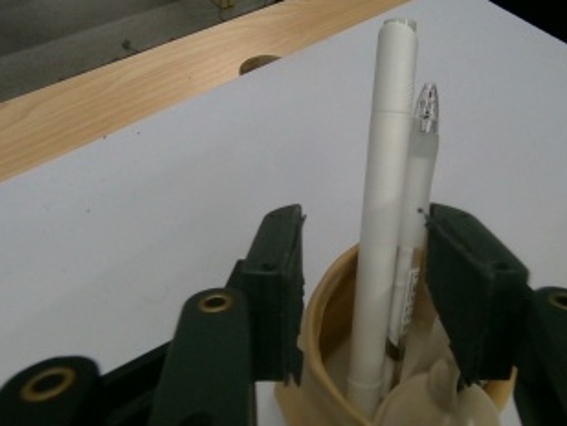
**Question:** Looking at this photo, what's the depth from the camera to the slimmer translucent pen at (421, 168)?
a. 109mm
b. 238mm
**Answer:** a

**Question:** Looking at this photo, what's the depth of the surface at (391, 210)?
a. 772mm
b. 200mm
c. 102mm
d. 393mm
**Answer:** c

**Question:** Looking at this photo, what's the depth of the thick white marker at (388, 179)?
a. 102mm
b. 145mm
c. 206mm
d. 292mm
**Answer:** a

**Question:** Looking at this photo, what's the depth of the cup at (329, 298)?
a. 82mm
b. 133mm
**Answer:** b

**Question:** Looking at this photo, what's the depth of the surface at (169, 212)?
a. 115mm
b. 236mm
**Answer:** b

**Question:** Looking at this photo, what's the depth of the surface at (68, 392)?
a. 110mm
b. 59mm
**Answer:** b

